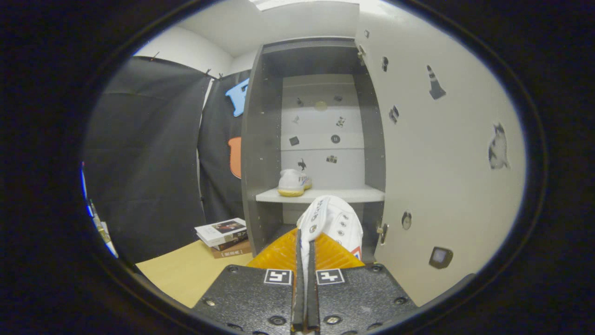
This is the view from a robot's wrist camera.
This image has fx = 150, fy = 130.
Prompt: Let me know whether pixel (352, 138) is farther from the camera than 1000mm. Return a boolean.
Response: False

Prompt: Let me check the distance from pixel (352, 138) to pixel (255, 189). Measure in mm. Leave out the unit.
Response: 429

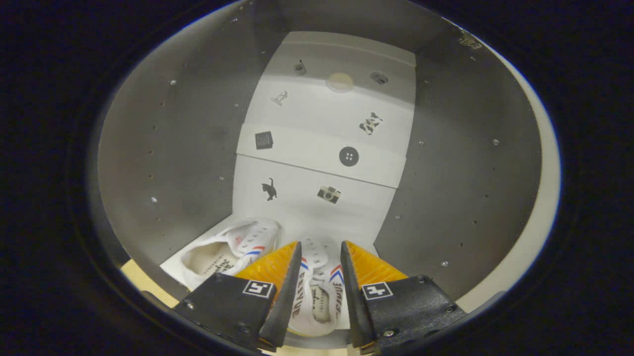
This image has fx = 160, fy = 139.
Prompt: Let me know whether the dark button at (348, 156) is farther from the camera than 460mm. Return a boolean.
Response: False

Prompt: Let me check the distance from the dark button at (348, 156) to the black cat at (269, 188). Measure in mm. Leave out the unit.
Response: 174

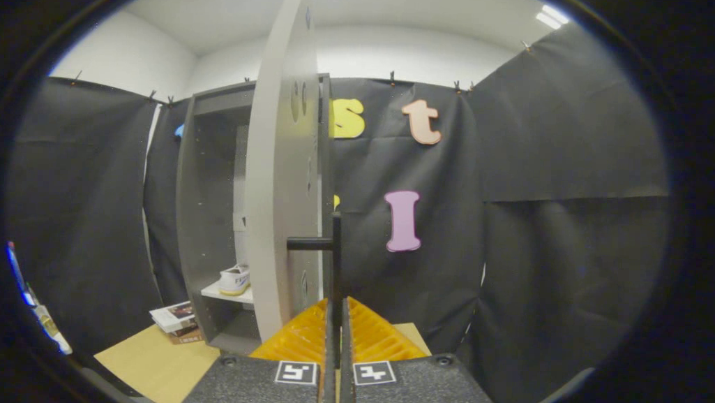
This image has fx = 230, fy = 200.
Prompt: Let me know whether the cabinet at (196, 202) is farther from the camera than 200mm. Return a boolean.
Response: True

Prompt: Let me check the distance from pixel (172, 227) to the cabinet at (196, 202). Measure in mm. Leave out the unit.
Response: 632

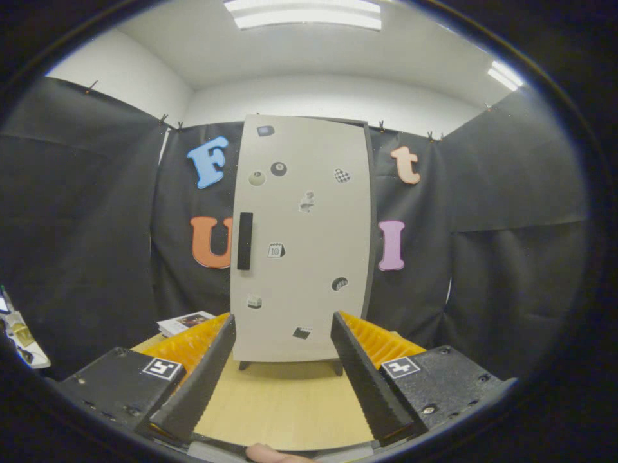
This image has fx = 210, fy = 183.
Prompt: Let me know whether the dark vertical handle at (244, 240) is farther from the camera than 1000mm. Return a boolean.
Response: False

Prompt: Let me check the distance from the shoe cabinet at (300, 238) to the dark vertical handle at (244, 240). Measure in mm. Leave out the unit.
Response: 128

